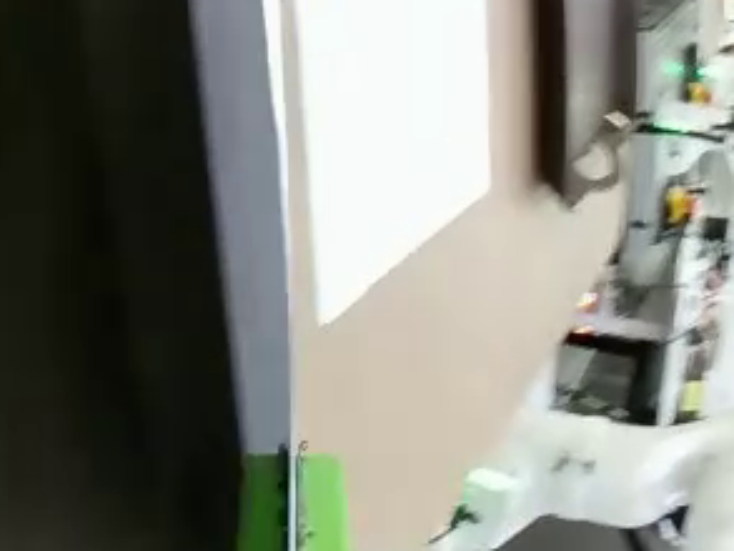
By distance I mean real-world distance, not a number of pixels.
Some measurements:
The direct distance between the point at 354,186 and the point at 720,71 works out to 247.4 centimeters.
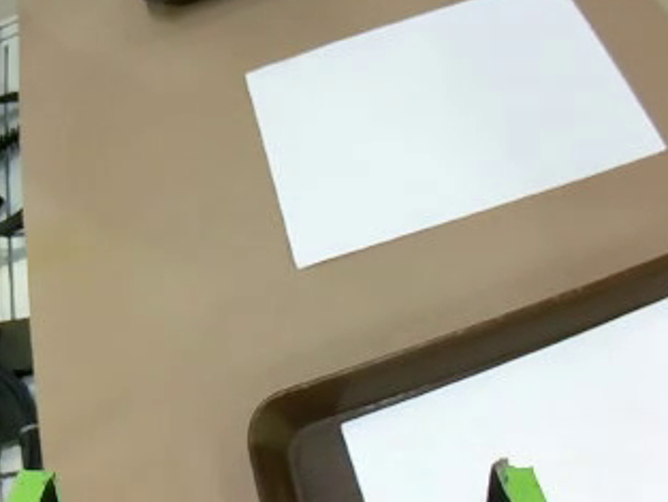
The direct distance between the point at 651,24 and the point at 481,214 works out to 24.8 centimeters.
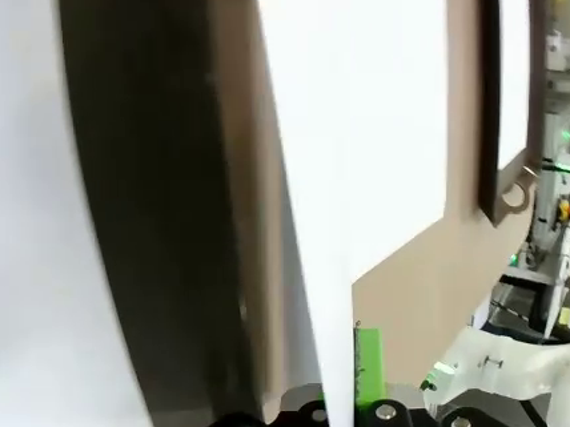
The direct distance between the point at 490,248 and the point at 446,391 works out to 36.2 centimeters.
